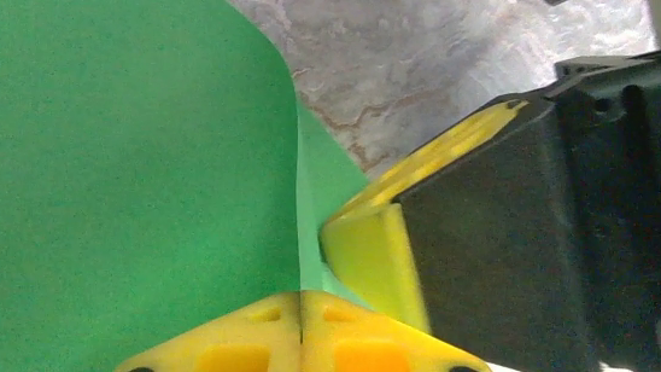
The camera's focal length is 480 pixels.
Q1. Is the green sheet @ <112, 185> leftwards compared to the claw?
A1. Yes.

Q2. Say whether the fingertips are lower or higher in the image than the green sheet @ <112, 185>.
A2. Lower.

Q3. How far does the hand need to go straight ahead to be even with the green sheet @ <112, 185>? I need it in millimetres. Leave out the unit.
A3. 23

